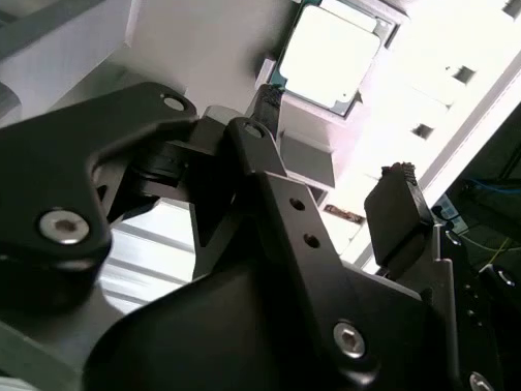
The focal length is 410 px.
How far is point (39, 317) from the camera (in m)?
0.061
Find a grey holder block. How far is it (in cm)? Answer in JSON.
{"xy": [39, 56], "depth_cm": 12.4}
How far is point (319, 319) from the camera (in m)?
0.069
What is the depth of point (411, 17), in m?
0.208
